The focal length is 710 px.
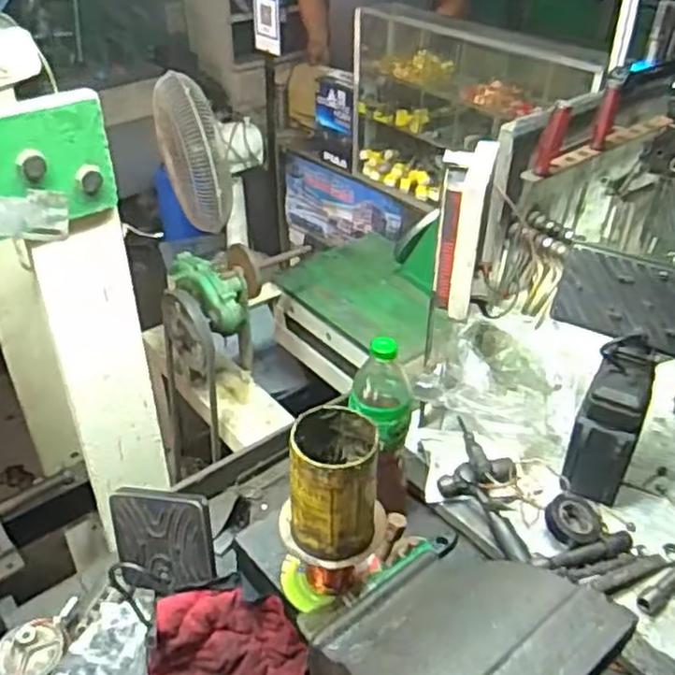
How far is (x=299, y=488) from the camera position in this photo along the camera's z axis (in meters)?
0.601

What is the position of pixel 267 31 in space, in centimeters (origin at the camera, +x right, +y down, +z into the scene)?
(-18.3, -80.2, 186.8)

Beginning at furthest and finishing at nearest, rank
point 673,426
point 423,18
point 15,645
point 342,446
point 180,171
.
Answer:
point 180,171, point 423,18, point 673,426, point 15,645, point 342,446

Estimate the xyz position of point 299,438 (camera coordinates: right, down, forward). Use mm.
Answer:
(-33, 88, 615)

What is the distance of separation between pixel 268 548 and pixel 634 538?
0.470 m

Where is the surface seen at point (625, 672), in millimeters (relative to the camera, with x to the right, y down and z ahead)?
(316, 367, 781)

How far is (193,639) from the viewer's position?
68.4 centimetres

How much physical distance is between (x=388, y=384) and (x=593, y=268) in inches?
11.47

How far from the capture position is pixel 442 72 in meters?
1.578

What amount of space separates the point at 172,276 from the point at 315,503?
68.2 centimetres

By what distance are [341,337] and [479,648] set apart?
961 millimetres

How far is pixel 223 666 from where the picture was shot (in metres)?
0.693

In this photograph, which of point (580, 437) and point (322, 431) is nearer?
point (322, 431)

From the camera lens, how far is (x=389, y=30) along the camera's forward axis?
1696 mm

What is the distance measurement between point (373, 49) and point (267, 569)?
1.388m

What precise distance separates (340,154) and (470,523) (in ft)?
3.967

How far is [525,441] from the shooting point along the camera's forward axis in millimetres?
1024

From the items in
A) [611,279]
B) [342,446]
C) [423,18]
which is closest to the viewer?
[342,446]

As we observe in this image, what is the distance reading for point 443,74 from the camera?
5.165 ft

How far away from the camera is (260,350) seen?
1.963 m

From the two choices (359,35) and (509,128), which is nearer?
(509,128)

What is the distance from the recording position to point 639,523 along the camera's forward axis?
914 millimetres

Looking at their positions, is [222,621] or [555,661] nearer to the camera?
[555,661]
